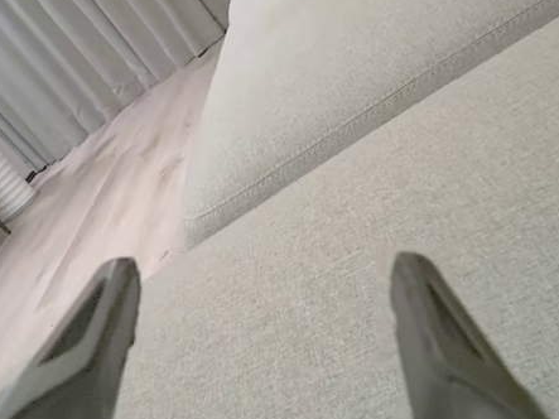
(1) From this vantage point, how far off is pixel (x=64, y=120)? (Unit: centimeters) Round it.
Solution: about 397 cm
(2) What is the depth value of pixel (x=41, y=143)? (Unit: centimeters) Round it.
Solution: about 404 cm
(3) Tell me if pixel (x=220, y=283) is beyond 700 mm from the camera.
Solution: no
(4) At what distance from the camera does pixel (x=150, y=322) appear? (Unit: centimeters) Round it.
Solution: about 41 cm
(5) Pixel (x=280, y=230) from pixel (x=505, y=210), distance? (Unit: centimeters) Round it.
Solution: about 16 cm
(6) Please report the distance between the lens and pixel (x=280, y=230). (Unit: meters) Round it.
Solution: about 0.40 m
